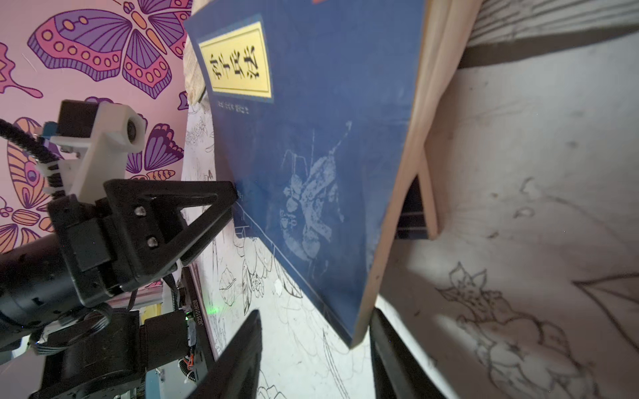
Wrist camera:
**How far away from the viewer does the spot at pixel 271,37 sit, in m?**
Maybe 0.102 m.

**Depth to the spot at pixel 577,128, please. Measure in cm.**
Roughly 6.1 cm.

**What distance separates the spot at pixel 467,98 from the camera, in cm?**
Somewhere near 8.1 cm.

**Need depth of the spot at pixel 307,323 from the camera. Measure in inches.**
Maybe 5.9 in.

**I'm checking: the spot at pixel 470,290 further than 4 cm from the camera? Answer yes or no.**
yes

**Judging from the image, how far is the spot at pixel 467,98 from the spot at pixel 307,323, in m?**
Best guess: 0.145 m.

